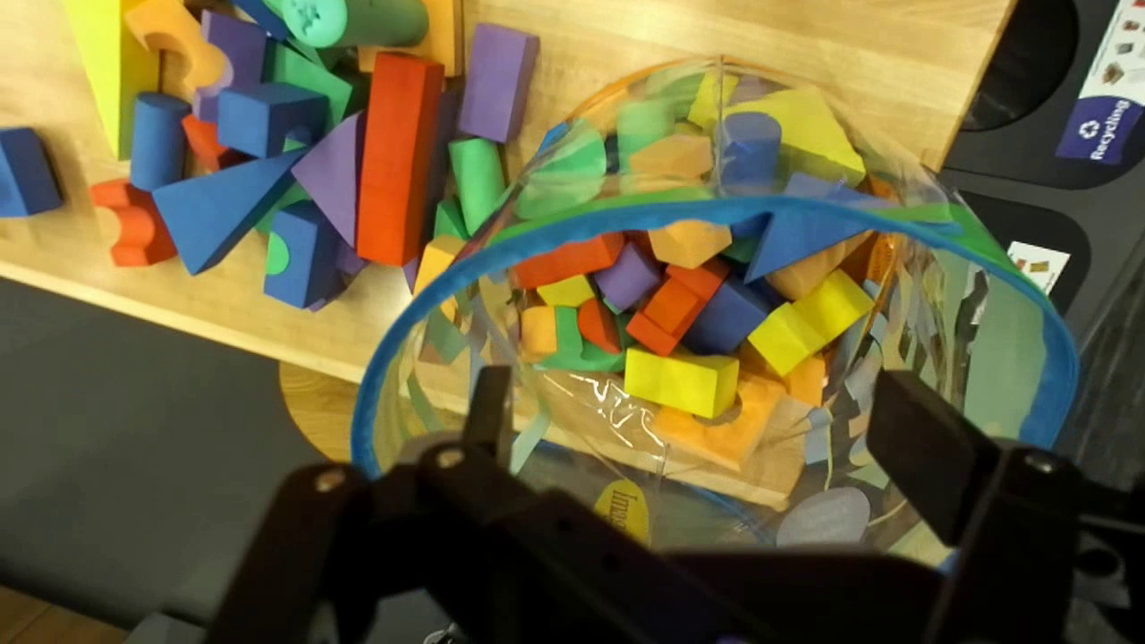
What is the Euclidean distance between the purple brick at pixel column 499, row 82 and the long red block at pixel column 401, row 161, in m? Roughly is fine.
0.09 metres
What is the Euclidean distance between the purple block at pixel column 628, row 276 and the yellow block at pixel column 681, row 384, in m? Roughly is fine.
0.09 metres
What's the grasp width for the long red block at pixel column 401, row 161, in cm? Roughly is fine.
5 centimetres
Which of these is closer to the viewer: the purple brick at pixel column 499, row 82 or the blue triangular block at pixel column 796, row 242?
the blue triangular block
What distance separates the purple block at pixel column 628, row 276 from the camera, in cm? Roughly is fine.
47 centimetres
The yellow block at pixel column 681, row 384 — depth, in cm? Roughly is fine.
48 centimetres
